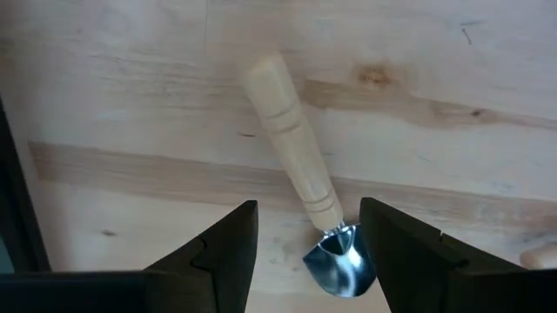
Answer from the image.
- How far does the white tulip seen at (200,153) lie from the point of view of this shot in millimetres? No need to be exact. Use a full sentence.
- I don't see a white tulip.
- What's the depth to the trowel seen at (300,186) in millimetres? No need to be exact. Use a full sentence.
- The picture puts the trowel seen at (300,186) at a depth of 137 mm.
